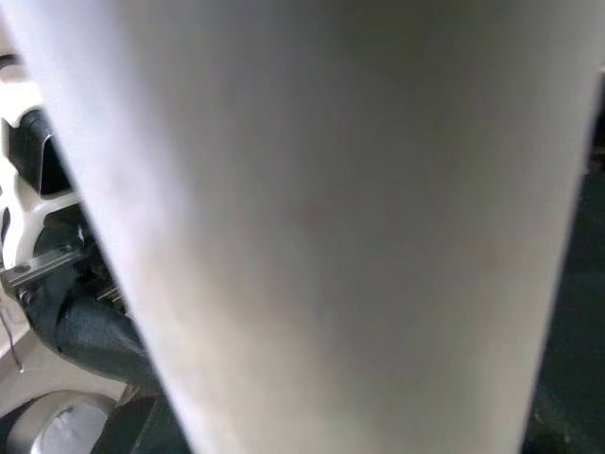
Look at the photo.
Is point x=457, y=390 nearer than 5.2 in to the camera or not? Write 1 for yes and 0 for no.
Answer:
1
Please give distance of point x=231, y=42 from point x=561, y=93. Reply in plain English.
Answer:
I get 2.2 in.
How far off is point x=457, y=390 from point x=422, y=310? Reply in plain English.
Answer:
Roughly 0.6 in.
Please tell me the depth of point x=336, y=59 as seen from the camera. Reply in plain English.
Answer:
About 2.1 in.
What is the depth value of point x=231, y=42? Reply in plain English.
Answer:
2.2 in from the camera.
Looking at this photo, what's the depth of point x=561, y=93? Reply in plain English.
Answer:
It's about 2.5 in away.
